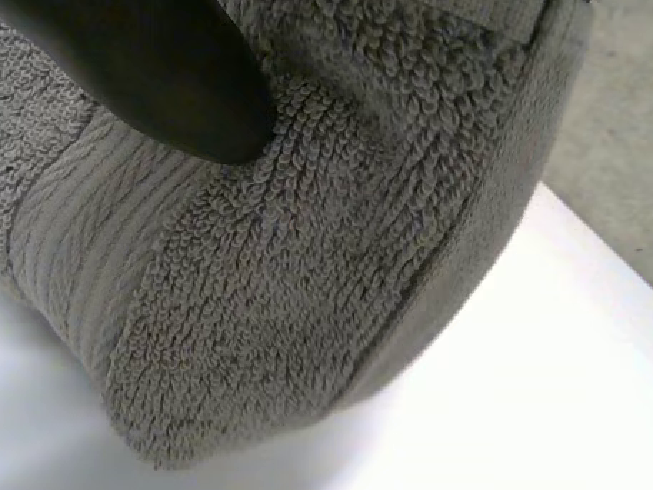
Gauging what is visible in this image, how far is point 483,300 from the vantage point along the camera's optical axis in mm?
425

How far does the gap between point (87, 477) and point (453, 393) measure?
214 mm

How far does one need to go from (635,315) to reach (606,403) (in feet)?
0.46

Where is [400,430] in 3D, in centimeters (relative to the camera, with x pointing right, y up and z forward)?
(4.0, -9.9, 31.2)

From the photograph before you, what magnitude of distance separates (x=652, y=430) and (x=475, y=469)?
0.19 meters

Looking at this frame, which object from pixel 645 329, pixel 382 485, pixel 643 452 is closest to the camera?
pixel 382 485

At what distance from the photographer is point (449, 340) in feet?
1.24

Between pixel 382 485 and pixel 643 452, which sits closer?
pixel 382 485

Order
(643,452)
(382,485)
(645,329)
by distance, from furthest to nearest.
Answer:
(645,329) > (643,452) > (382,485)

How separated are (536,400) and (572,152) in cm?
31.9

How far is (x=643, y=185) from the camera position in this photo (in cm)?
57.1

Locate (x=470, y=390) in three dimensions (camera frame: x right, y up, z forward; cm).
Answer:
(8.9, -9.0, 35.9)

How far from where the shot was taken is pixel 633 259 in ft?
1.93

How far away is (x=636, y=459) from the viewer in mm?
401

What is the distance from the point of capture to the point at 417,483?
29.8 cm

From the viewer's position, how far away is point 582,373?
431 millimetres

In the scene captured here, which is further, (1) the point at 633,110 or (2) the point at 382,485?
(1) the point at 633,110

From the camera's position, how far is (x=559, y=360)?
1.401 ft

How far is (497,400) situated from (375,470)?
4.54 inches

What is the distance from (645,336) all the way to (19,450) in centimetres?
49.7

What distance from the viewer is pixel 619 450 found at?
398 mm

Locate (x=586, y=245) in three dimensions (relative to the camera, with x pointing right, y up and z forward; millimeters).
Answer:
(258, 1, 568)
